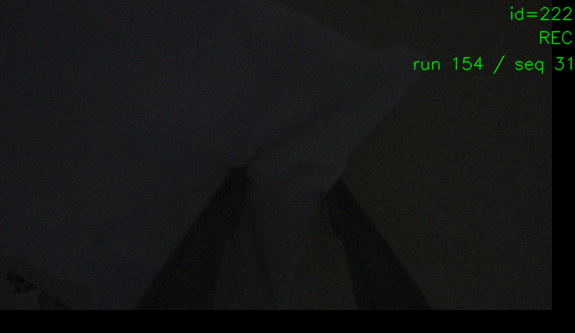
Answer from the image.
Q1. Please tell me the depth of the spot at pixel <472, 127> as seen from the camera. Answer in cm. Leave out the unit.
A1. 8.3

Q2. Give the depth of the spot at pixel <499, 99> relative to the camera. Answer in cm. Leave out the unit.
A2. 7.9

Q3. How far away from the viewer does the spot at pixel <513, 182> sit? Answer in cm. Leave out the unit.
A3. 8.1

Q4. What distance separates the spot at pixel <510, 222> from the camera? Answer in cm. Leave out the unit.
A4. 8.2

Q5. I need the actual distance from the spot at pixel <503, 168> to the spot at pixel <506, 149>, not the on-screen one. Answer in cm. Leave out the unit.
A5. 0.8

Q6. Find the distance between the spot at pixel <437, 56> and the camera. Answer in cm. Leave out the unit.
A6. 8.1

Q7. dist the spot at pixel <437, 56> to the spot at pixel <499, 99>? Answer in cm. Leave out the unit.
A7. 2.9

